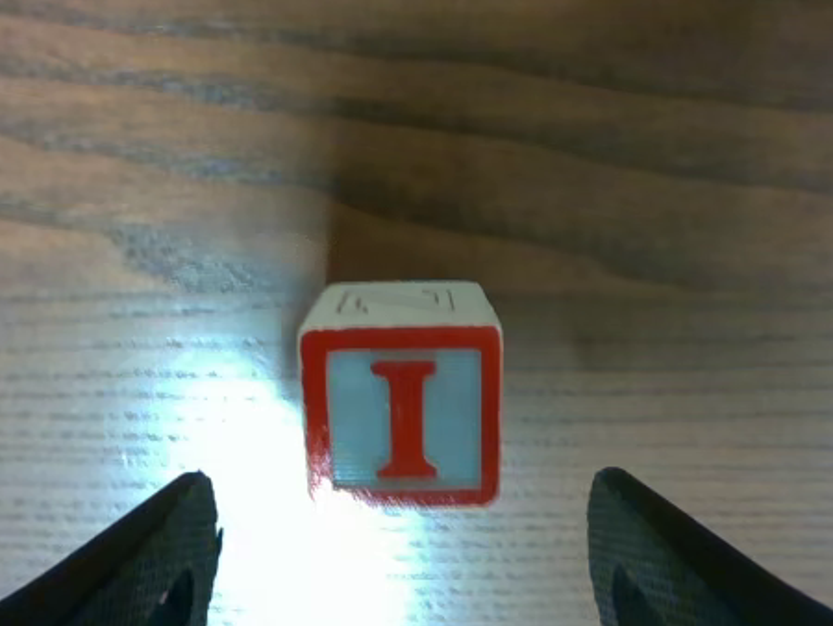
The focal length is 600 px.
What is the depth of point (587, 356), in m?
0.119
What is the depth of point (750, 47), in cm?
10.5
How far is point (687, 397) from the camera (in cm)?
12.0
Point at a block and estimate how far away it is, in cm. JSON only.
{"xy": [402, 338], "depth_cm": 8.7}
